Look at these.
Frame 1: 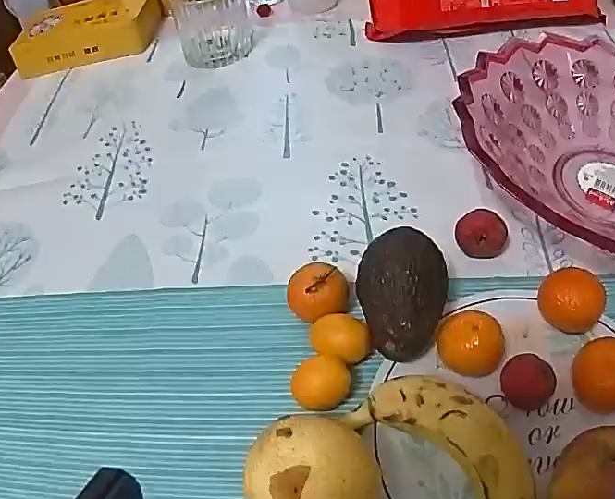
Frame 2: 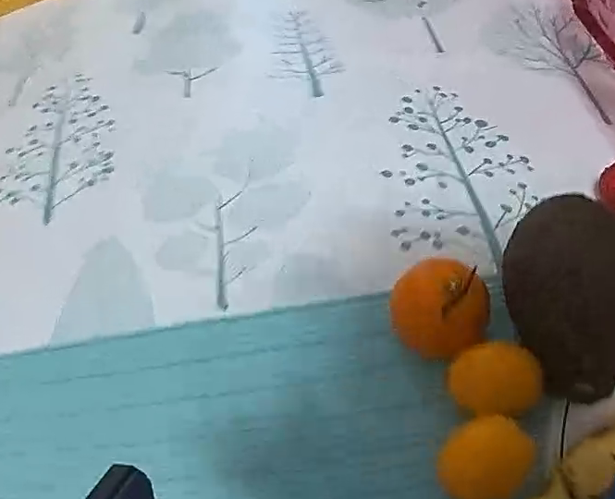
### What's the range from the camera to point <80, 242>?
28.4 cm

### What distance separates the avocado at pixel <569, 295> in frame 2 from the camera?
19.0 cm

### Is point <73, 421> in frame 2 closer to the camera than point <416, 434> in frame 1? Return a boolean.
true

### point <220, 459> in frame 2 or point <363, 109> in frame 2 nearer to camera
point <220, 459> in frame 2

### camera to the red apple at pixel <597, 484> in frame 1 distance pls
23.3 cm

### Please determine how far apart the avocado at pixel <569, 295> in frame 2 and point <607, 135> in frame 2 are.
15.2 cm

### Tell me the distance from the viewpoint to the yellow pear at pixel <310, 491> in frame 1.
25.1 cm

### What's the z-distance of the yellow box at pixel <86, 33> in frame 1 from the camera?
62.1 cm

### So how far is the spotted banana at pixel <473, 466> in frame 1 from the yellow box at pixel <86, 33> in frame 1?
62.5 cm

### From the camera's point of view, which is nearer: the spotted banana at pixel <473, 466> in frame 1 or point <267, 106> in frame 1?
the spotted banana at pixel <473, 466> in frame 1

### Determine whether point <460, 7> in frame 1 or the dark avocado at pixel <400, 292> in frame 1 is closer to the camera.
the dark avocado at pixel <400, 292> in frame 1

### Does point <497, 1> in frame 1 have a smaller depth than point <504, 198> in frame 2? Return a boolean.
false

